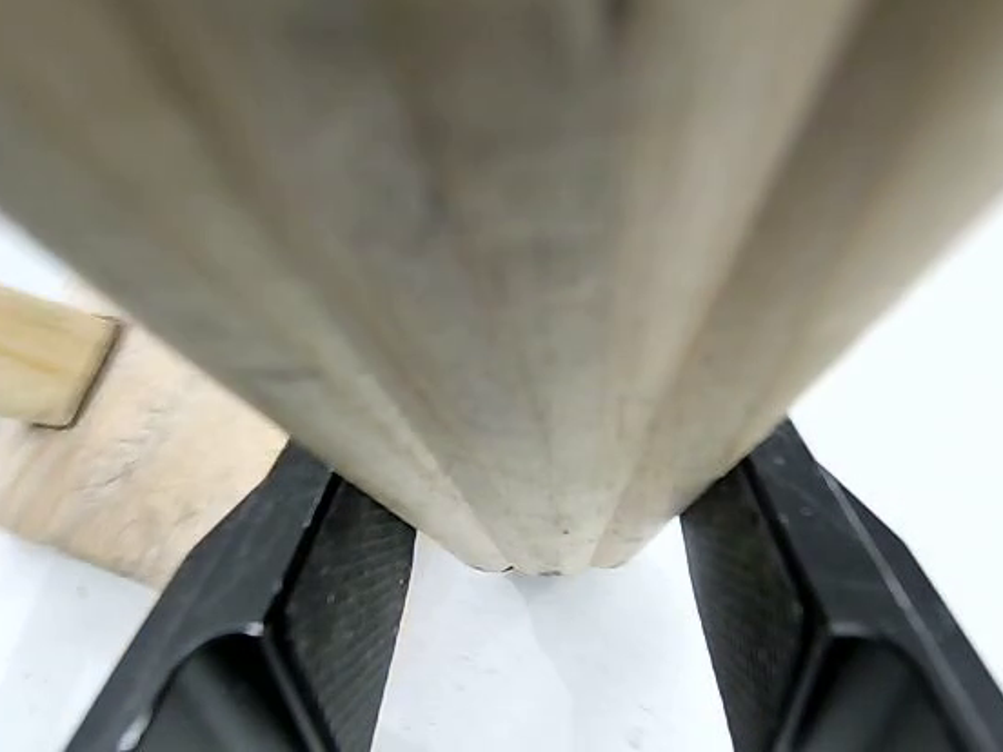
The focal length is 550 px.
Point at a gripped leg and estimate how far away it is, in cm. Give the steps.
Location: (522, 207)
Opposite edges: (22, 227), (965, 227)
Size in pixels = 965 − 22 = 943 px
Physical size ≈ 6.7 cm
Depth = focal length × physical size / size in pixels = 550 × 6.7 / 943 = 3.9 cm
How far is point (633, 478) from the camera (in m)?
0.066
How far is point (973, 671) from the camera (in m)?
0.052
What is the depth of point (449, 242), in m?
0.039
